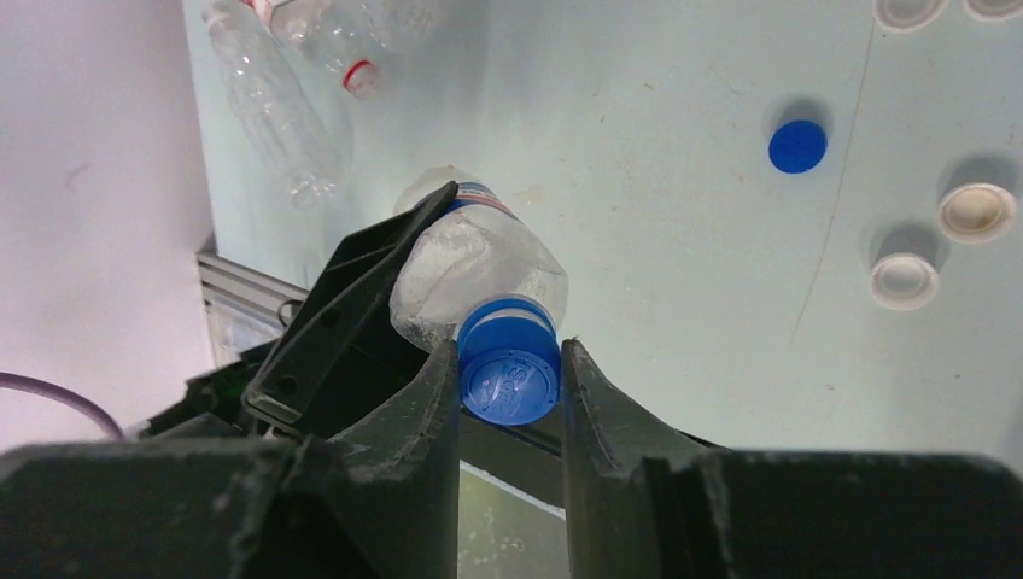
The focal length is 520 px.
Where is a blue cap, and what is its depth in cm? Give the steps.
Location: (798, 147)
Endpoints: (798, 121), (798, 173)
Size in the image = 173 - 121 = 52 px
Physical size: about 2.9 cm
Depth = focal length * physical size / size in the image = 520 * 2.9 / 52 = 29.0 cm
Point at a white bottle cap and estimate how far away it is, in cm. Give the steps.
Location: (904, 274)
Endpoints: (904, 252), (904, 310)
Size in the image = 310 - 252 = 58 px
Physical size: about 3.3 cm
Depth = focal length * physical size / size in the image = 520 * 3.3 / 58 = 29.6 cm
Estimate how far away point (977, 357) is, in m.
0.29
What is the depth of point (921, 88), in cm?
26.7
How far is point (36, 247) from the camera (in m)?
0.56
